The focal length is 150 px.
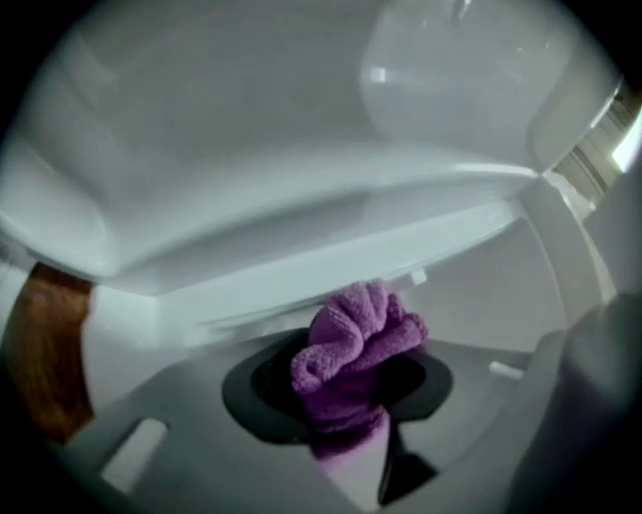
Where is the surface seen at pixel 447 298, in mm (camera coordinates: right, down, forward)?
(195, 70, 199)

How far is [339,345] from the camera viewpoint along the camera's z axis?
0.235ft

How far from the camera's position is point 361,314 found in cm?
7.4

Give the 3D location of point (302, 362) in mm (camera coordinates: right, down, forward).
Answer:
(-12, 56, 69)

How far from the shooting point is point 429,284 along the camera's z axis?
20.4 centimetres

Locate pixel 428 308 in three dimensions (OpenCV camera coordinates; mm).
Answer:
(159, 83, 201)

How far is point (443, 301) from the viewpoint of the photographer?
0.20m

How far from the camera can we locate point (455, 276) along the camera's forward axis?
0.20 metres

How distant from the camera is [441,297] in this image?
0.20 metres

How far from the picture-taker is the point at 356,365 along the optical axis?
0.229 ft

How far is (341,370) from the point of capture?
7.0 centimetres

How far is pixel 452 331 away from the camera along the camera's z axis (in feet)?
0.62
